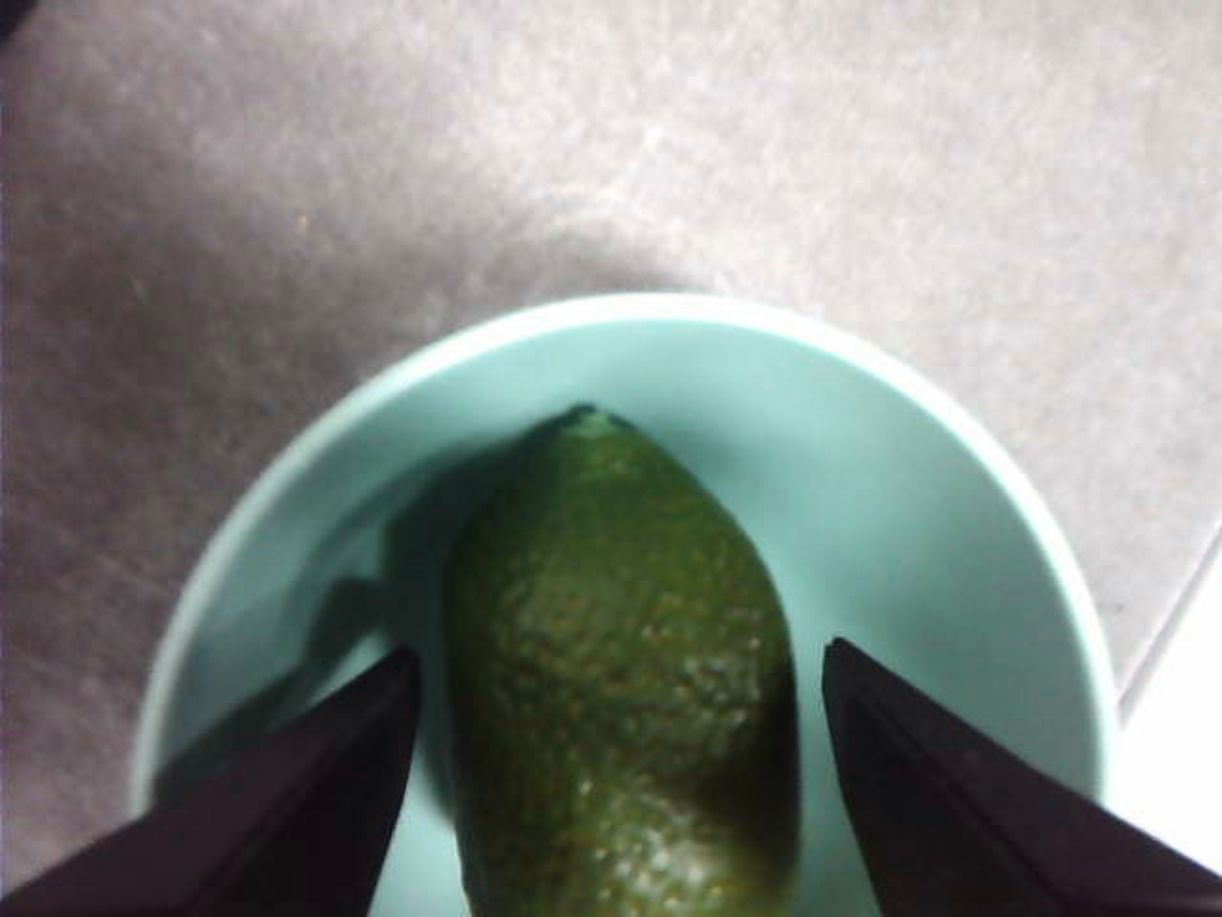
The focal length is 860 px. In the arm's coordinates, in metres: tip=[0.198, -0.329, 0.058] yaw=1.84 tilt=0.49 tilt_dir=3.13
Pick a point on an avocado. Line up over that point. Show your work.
Avocado: pixel (621, 660)
Where the gripper would land: (632, 668)
Error right in the picture: about -0.005 m
Error up in the picture: about 0.004 m
Picture right, in the arm's axes = (cos(yaw), sin(yaw)) = (cos(1.84), sin(1.84)) = (-0.266, 0.964)
Picture up, in the arm's axes = (-sin(yaw), cos(yaw)) = (-0.964, -0.266)
Move = error right * picture right + error up * picture up = -0.005 * (-0.266, 0.964) + 0.004 * (-0.964, -0.266) = (-0.003, -0.006) m
Target = tip + move = (0.198, -0.329) + (-0.003, -0.006) = (0.195, -0.335) m
Distance to move = sqrt((-0.003)^2 + (-0.006)^2) = 0.007 m
Lined up to begin with (within 0.02 m)? 0.007 < 0.02, so yes
